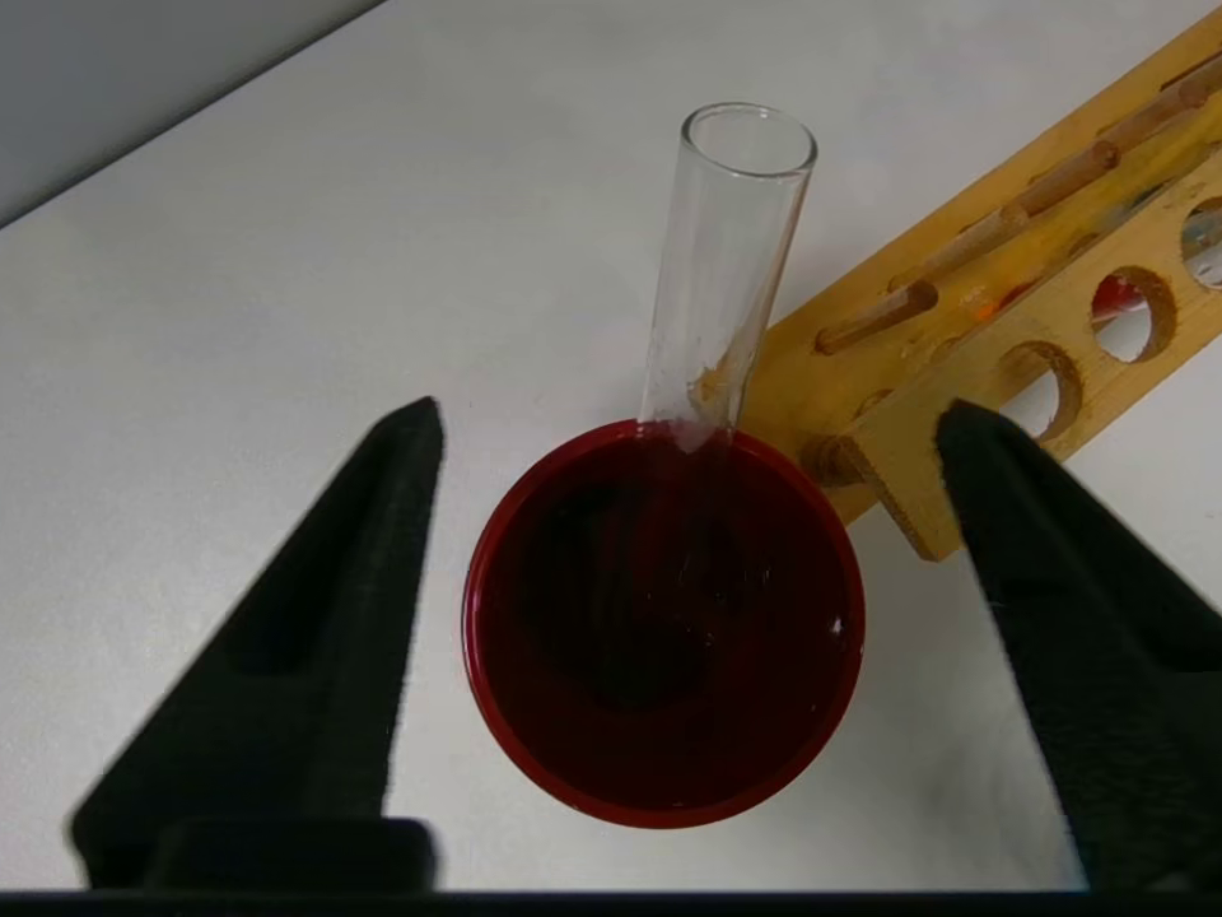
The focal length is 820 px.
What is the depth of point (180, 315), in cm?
24.5
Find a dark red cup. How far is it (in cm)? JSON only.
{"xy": [629, 715], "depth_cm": 19.4}
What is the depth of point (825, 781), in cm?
25.4
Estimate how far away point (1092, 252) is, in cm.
18.0
